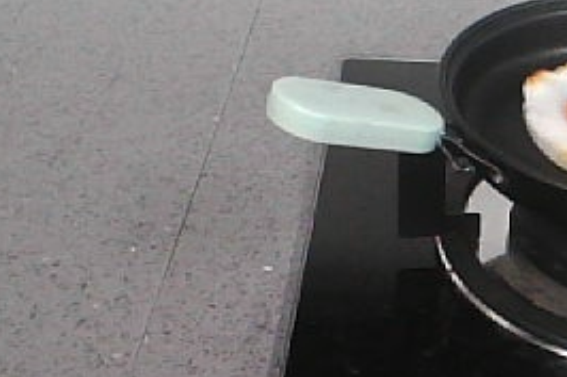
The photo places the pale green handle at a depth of 33.6 centimetres.
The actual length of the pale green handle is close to 6.2 centimetres.
